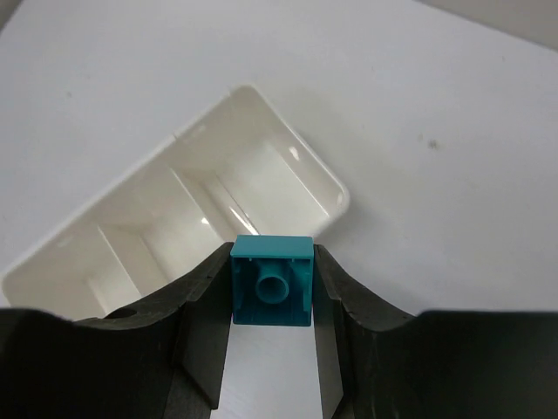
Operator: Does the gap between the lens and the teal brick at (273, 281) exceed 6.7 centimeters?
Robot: Yes.
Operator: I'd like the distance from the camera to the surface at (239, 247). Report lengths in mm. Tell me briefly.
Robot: In camera coordinates, the surface at (239, 247) has a depth of 134 millimeters.
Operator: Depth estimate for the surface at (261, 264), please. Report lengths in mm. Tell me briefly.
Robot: The distance between the lens and the surface at (261, 264) is 130 millimeters.
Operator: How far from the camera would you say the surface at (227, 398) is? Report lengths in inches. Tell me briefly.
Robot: In camera coordinates, the surface at (227, 398) has a depth of 12.9 inches.
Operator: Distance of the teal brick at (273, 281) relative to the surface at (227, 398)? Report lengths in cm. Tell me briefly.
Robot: The Euclidean distance from the surface at (227, 398) to the teal brick at (273, 281) measures 25.5 centimeters.
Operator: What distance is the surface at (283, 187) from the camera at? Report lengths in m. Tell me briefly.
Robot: Seen from the camera, the surface at (283, 187) lies at a depth of 0.356 meters.
